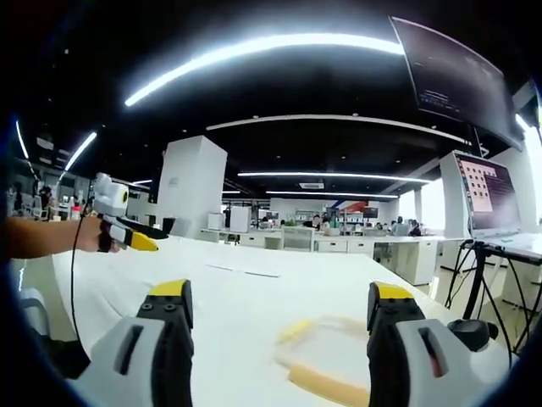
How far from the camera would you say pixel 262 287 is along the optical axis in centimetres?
47.8

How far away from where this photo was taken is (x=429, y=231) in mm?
3778

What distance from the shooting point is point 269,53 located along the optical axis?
1551 millimetres

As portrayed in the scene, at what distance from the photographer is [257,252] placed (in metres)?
1.08

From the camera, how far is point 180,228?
6.715ft

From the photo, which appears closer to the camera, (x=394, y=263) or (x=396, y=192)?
(x=394, y=263)

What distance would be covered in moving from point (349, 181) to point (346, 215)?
3.334 ft

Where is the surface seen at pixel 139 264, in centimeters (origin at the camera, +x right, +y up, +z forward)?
(-50.1, -20.5, 46.0)

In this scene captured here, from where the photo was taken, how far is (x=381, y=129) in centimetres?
274.0

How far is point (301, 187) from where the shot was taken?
17.141ft

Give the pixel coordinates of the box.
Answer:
(325, 360)

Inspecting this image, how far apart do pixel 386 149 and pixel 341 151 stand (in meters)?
1.07

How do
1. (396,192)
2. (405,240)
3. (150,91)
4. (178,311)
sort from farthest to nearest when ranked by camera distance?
(396,192)
(405,240)
(150,91)
(178,311)

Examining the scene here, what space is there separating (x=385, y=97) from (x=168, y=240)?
10.404 ft

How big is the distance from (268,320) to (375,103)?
298.5 cm

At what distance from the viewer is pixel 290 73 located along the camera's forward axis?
1.87m

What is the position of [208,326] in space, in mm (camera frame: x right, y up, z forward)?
(-123, -204, 237)
